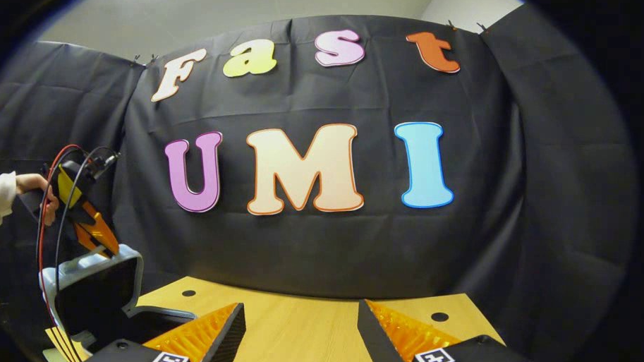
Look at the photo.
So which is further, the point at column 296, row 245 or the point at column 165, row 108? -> point at column 165, row 108
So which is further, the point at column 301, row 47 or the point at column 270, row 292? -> point at column 301, row 47
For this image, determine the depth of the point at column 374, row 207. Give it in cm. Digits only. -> 66.7
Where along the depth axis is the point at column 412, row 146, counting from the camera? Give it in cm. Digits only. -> 69.6
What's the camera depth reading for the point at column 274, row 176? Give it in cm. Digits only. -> 71.5
